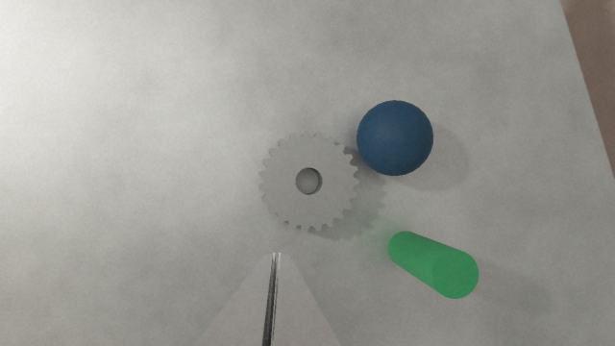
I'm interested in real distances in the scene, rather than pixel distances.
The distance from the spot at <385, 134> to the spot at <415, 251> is 0.058 m.
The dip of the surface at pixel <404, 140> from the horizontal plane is 8 deg.
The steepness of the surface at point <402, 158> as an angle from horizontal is 35 deg.
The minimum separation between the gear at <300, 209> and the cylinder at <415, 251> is 0.032 m.
